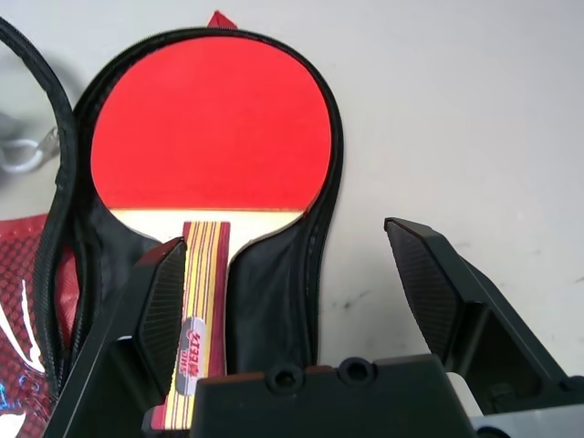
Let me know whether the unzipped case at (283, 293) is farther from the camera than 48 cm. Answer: no
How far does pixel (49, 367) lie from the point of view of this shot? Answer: approx. 16.8 cm
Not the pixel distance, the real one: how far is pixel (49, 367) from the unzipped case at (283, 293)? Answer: approx. 11.9 cm
